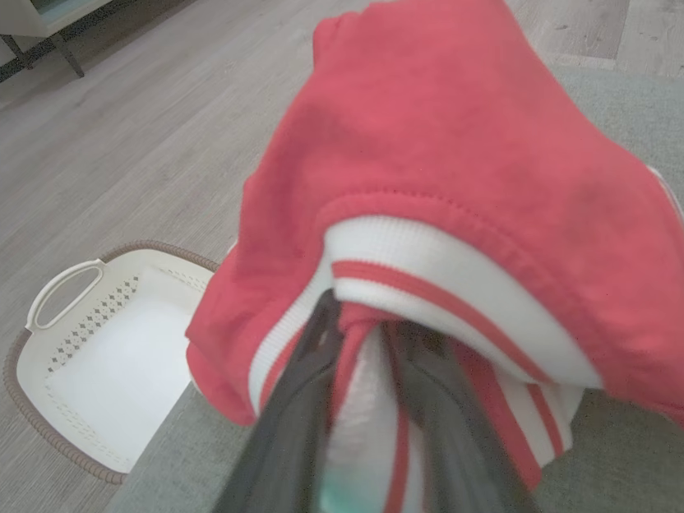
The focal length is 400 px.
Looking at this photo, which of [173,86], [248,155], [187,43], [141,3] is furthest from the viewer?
[141,3]

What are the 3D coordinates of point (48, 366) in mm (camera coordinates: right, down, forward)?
(-370, 139, 519)

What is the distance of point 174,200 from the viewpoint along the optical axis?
857mm

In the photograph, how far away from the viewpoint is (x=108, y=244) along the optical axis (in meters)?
0.81

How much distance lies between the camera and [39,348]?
0.51m

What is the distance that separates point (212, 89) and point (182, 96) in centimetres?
8.2

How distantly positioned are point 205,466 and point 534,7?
4.550ft

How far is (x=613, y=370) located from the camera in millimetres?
86

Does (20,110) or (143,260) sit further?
(20,110)

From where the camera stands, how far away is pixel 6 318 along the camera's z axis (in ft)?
2.40

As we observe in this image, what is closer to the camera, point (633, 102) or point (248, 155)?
point (633, 102)

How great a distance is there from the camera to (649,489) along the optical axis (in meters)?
0.12

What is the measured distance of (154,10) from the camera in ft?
5.26

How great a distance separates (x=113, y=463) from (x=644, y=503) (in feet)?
1.45

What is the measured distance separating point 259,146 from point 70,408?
626 millimetres

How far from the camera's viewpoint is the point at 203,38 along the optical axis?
135.3 cm

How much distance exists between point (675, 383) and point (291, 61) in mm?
1231

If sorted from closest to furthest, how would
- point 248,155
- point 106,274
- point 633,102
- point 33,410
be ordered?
point 633,102, point 33,410, point 106,274, point 248,155

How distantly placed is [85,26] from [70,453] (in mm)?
1777

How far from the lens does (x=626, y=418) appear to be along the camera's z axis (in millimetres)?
131

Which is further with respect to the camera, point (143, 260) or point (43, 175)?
point (43, 175)

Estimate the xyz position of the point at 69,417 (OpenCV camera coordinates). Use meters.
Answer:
(-0.308, 0.182, 0.461)

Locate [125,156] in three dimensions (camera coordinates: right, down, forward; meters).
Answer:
(-0.515, -0.238, 0.990)
